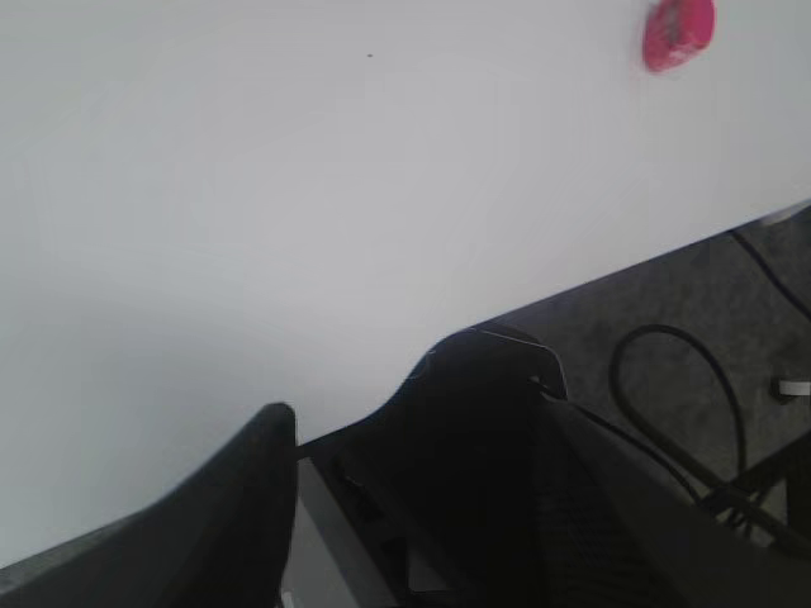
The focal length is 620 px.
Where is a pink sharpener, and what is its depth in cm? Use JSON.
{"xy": [678, 31], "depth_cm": 33.2}
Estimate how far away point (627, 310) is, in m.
1.238
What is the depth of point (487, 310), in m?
0.335
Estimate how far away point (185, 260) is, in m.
0.286
